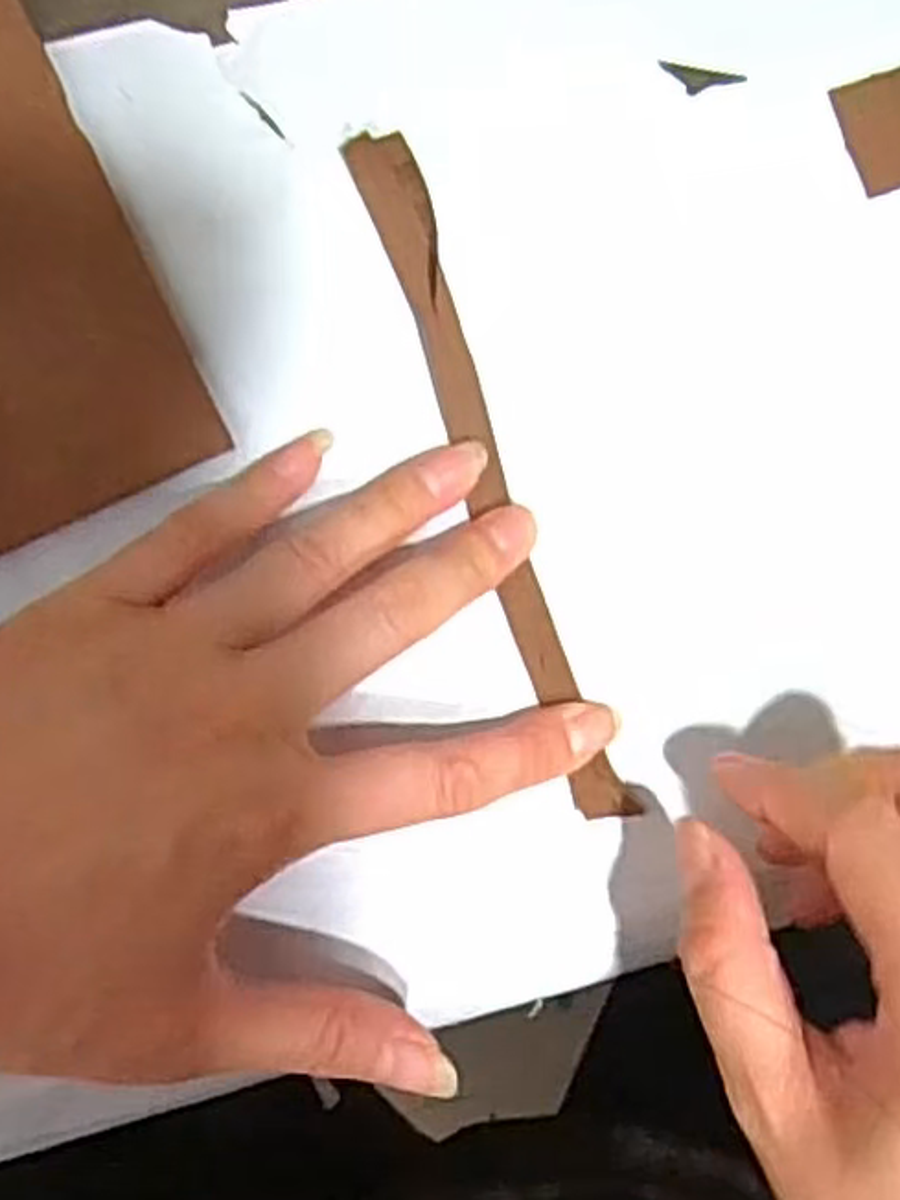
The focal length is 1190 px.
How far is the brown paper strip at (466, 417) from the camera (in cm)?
29.4
